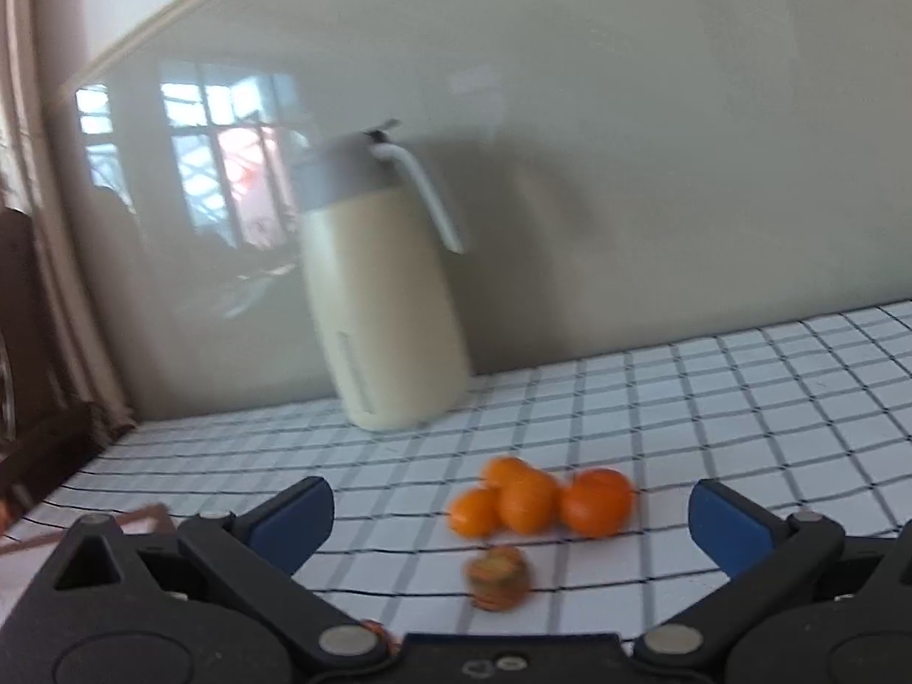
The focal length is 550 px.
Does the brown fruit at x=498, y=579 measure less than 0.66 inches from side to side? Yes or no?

no

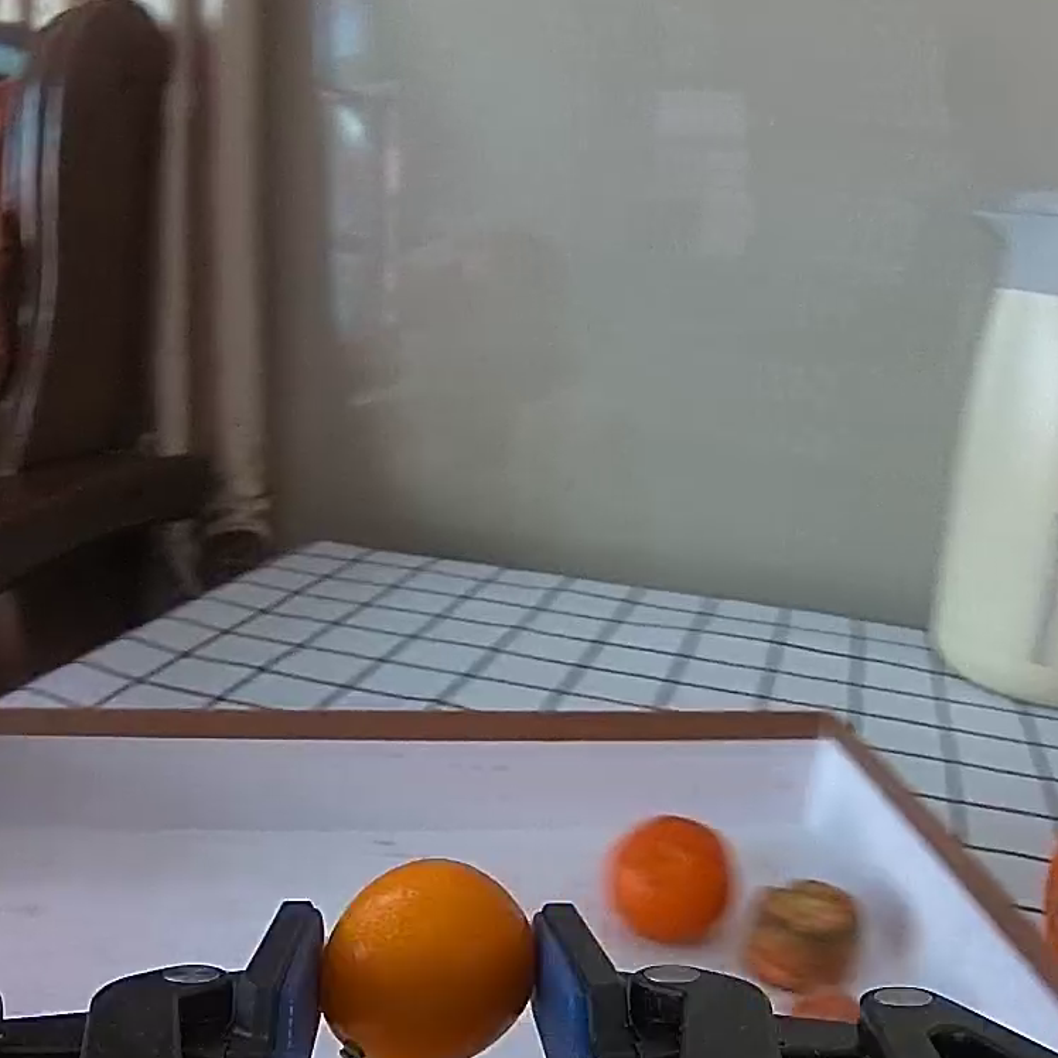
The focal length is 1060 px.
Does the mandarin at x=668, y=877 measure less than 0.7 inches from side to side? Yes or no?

no

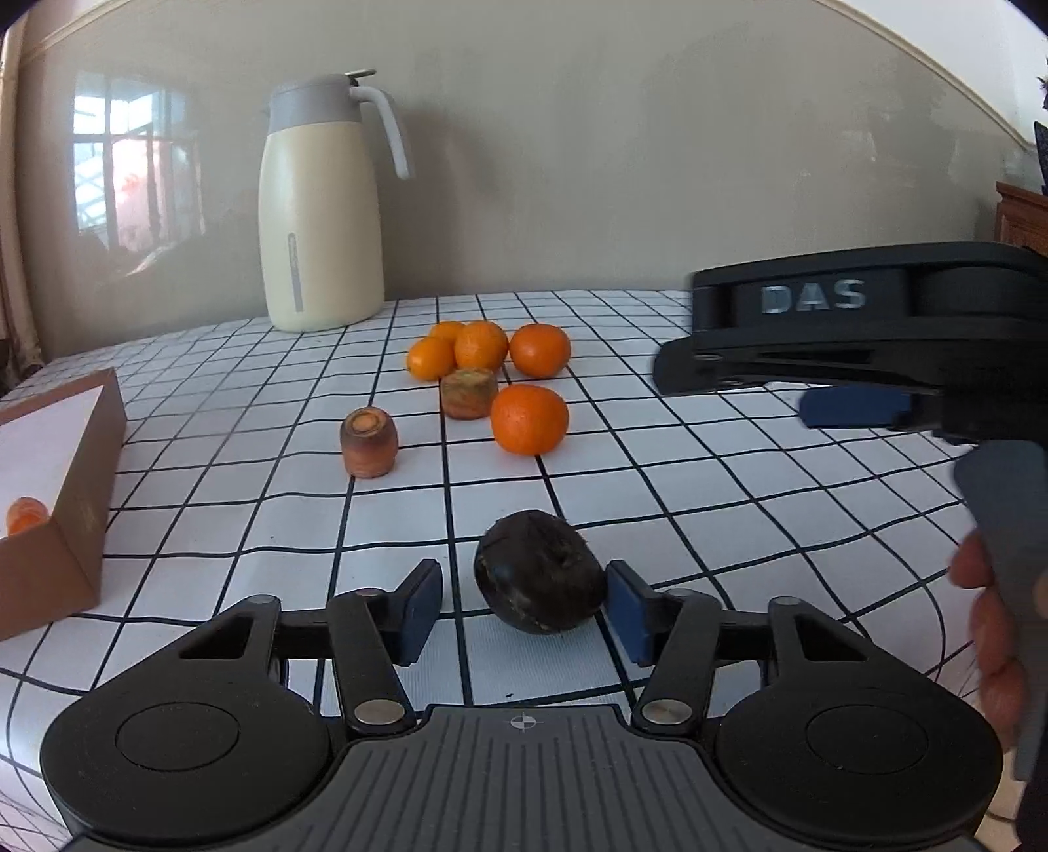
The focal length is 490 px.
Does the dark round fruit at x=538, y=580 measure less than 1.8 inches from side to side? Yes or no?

yes

